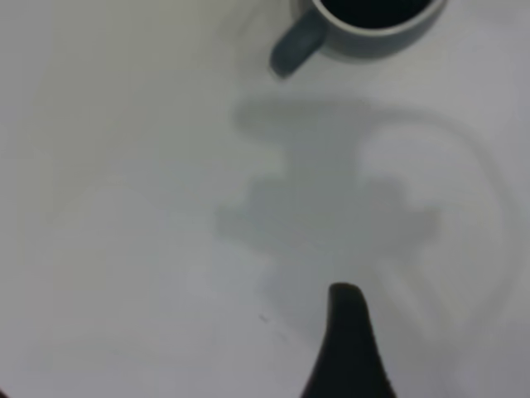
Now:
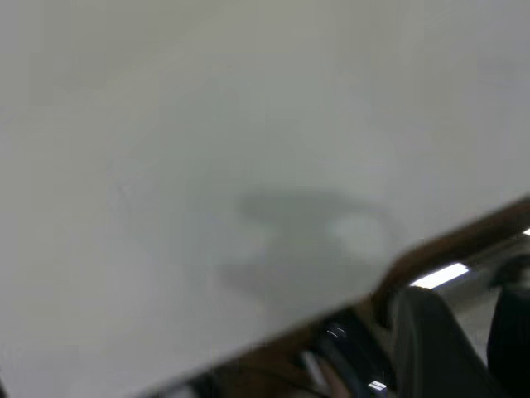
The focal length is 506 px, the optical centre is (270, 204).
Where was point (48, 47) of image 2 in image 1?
[116, 190]
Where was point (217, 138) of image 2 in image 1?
[371, 232]
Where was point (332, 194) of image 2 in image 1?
out of view
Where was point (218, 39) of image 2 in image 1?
[330, 106]
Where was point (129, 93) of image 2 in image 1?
[238, 212]
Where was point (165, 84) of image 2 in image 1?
[279, 187]
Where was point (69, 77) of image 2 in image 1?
[155, 218]
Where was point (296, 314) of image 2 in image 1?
out of view
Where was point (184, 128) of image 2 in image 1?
[323, 233]
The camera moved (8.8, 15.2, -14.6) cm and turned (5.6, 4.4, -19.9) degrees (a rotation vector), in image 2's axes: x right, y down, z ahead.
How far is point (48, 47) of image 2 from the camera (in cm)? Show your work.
Same point in image 1: (116, 190)
Lens distortion: small
Without the rotation = (116, 190) rotated by (-5.6, -4.4, 19.9) degrees = (80, 179)
Parallax in y = 179 − 47 = 132 px
Pixels from centre = 179 − 204 = -25 px
Depth = (focal length × move down − pixels from centre × move ahead) / parallax = (506 × 15.2 − (-25) × (-14.6)) / 132 = (7691.2 − 365) / 132 = 7326.2 / 132 = 55.5 cm
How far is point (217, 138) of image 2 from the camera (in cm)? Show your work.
Same point in image 1: (371, 232)
Lens distortion: small
Without the rotation = (371, 232) rotated by (-5.6, -4.4, 19.9) degrees = (309, 307)
Parallax in y = 307 − 138 = 169 px
Pixels from centre = 307 − 204 = 103 px
Depth = (focal length × move down − pixels from centre × move ahead) / parallax = (506 × 15.2 − 103 × (-14.6)) / 169 = (7691.2 − (-1503.8)) / 169 = 9195 / 169 = 54.4 cm
